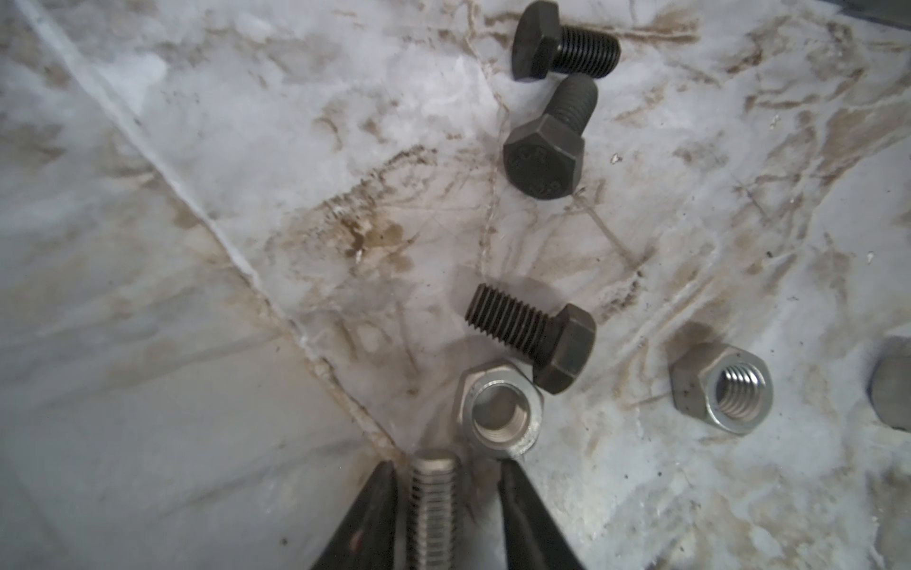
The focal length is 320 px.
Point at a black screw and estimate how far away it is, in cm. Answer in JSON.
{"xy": [545, 145], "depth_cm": 8.5}
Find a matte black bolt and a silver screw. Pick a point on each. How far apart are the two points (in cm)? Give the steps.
Matte black bolt: pixel (555, 341), depth ≈ 8.6 cm
Silver screw: pixel (434, 466), depth ≈ 9.0 cm
Difference in the image plane ≈ 4.6 cm
Depth difference = 9.0 − 8.6 = 0.4 cm
Straight-line distance = √(difference in the image plane² + depth difference²) = √(4.6² + 0.4²) = 4.6 cm
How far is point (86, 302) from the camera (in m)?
0.09
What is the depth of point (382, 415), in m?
0.10
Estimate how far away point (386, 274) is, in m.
0.10
